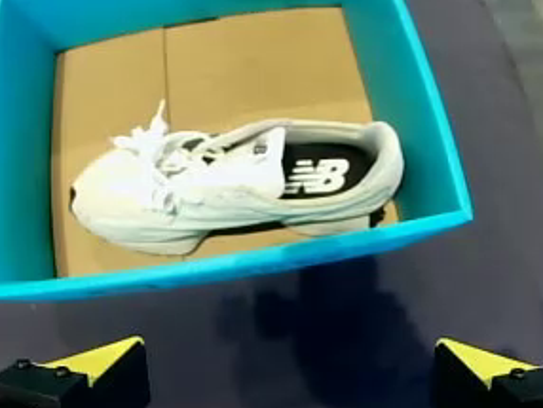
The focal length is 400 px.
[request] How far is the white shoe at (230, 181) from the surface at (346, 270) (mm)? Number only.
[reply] 163
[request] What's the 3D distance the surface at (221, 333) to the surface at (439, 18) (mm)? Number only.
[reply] 448
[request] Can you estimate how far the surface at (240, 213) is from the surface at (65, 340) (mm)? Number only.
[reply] 247
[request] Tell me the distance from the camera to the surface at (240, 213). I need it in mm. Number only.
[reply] 289
